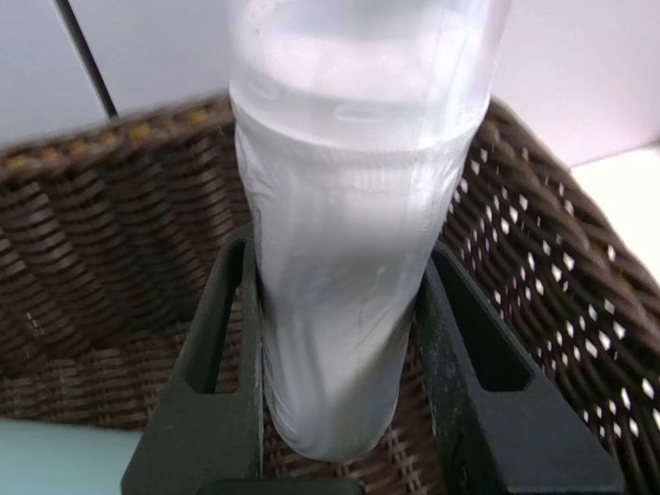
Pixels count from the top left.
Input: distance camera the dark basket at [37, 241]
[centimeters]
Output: 18 centimeters.
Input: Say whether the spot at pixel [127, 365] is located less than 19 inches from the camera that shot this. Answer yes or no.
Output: Yes.
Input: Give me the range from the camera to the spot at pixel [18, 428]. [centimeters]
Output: 14 centimeters.
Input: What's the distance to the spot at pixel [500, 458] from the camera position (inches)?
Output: 3 inches.
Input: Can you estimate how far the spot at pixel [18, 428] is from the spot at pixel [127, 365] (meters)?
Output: 0.08 meters.
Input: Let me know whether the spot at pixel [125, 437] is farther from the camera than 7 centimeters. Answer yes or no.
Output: Yes.
